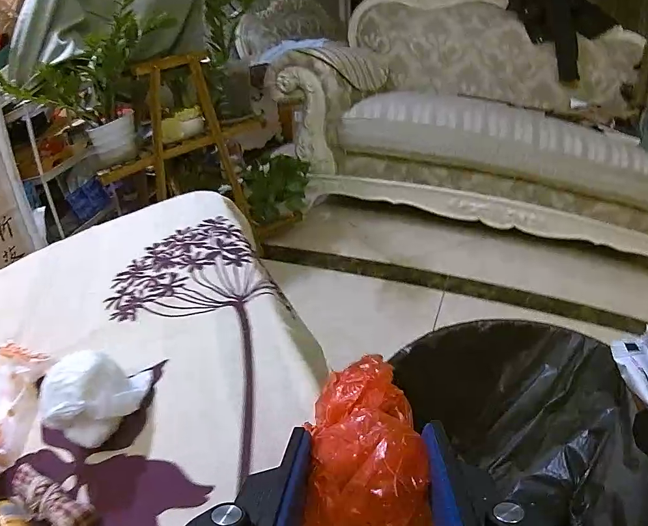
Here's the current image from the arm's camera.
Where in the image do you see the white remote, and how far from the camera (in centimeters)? This photo doesn't show any white remote.
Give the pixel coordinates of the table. <206, 319>
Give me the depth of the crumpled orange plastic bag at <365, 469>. 10 cm
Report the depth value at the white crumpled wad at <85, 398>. 14 cm
